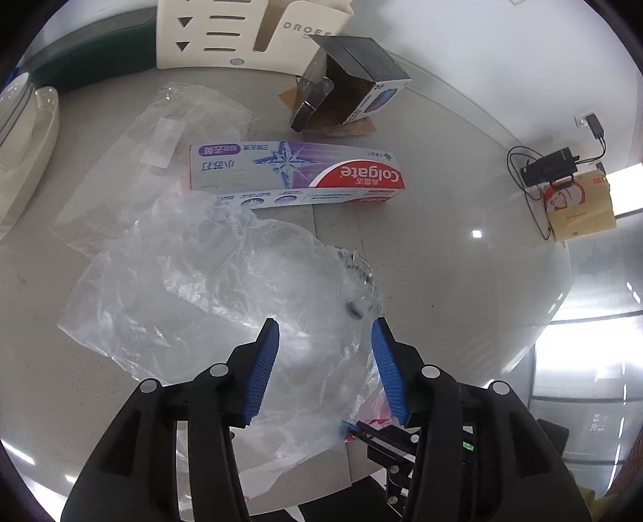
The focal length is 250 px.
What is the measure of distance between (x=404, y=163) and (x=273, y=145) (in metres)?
0.200

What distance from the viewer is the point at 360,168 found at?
215 millimetres

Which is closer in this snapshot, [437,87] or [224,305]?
[224,305]

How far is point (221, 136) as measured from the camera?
0.664ft

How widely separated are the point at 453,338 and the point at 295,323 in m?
0.238

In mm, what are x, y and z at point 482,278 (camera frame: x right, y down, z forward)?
(256, 21, 347)

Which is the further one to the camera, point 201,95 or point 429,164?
point 429,164

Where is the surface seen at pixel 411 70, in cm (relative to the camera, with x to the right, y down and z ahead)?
(15.2, -34.6, 31.7)

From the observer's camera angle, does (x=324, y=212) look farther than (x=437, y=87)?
No

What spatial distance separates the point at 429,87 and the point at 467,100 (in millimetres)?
117

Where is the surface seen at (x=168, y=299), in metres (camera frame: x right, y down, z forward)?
(-0.115, 0.025, 0.154)

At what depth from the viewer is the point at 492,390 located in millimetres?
60

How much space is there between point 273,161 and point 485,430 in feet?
0.665

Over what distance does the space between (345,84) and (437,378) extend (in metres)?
0.229

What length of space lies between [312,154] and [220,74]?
0.582 feet

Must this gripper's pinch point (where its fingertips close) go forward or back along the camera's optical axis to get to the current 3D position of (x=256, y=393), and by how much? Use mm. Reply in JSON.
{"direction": "back", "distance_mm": 54}

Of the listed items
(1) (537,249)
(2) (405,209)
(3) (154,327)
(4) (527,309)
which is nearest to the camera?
(3) (154,327)

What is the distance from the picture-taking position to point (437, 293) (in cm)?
29.1

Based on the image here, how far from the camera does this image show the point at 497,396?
0.057m

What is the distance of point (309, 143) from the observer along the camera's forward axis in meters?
0.195

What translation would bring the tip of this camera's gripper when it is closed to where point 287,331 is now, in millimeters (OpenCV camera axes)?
(-28, 13, 43)

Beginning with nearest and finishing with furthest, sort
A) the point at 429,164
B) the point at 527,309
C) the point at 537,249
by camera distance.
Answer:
the point at 429,164
the point at 527,309
the point at 537,249

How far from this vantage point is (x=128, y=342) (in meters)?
0.138

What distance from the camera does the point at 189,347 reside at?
0.525ft

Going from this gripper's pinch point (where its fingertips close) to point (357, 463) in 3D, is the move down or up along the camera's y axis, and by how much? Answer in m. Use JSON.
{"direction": "down", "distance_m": 0.186}

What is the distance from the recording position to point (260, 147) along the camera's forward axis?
0.569 feet

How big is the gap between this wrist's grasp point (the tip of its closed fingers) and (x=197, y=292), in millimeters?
96
